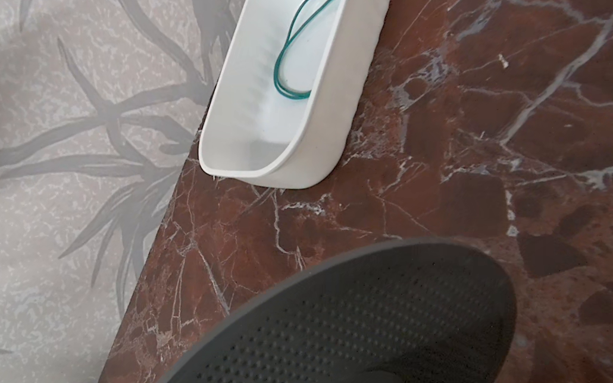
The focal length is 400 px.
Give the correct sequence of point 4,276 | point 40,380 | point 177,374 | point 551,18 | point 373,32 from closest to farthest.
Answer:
point 177,374
point 551,18
point 373,32
point 4,276
point 40,380

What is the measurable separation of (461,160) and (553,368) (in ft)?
0.418

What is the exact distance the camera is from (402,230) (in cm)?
32.1

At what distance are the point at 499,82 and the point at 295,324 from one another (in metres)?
0.247

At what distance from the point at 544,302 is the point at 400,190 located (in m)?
0.113

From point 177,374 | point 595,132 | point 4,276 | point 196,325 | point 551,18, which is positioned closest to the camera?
point 177,374

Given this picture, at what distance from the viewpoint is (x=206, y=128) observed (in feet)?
1.449

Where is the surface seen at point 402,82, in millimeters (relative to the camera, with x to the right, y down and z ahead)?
(71, -83, 370)

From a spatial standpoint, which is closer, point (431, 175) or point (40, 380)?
point (431, 175)

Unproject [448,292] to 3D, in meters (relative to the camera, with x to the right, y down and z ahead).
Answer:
(0.051, 0.037, 0.174)

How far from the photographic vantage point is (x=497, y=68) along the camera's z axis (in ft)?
1.053

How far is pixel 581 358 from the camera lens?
0.236 metres

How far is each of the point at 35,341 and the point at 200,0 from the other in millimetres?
576

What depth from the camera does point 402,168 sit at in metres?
0.340

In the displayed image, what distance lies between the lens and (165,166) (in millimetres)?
640

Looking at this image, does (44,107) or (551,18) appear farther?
(44,107)

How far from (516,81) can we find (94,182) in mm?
525

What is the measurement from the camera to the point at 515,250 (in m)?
0.272

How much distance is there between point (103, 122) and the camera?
561mm

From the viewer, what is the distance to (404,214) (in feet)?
1.067

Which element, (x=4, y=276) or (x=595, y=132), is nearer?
(x=595, y=132)

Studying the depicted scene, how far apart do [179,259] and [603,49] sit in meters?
0.431

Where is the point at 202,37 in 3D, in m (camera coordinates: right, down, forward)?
(-0.173, -0.235, 0.644)
